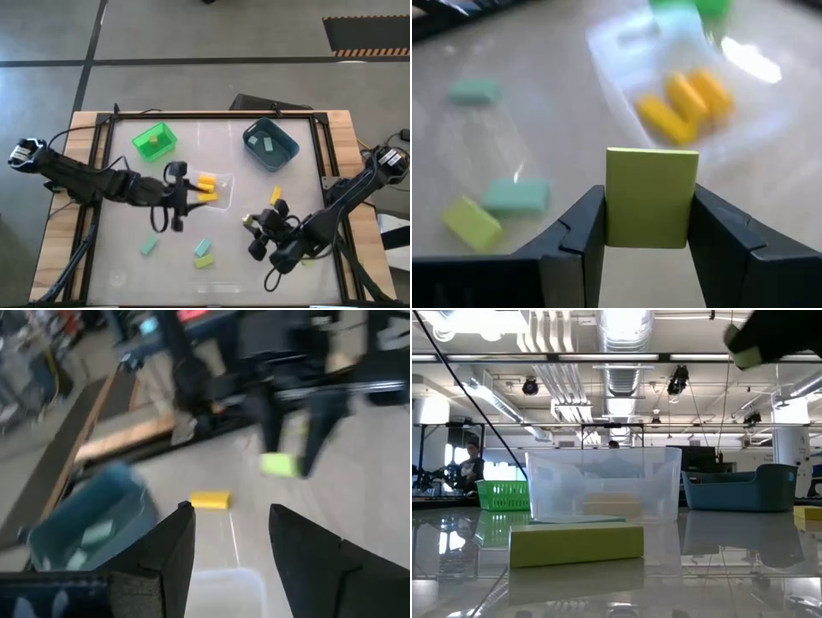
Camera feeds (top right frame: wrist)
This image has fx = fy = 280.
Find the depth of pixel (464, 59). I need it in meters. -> Approx. 0.452 m
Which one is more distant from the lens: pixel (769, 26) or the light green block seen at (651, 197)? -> Pixel (769, 26)
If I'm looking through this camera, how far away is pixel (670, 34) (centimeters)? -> Approx. 34.9 cm
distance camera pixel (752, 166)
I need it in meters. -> Approx. 0.283 m
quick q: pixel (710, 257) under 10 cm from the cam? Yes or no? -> Yes
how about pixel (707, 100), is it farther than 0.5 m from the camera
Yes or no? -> No
